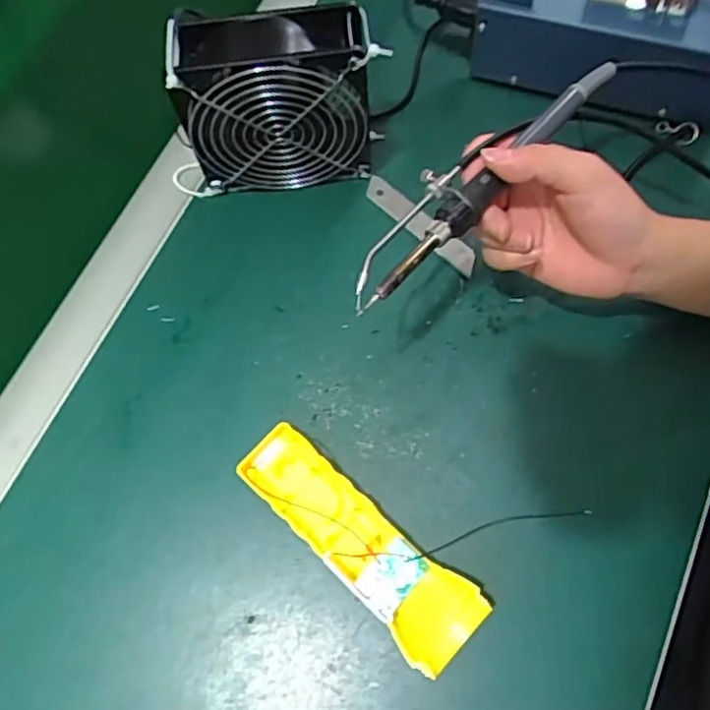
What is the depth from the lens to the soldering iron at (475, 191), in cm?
36.2
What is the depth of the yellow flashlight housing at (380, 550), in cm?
38.4
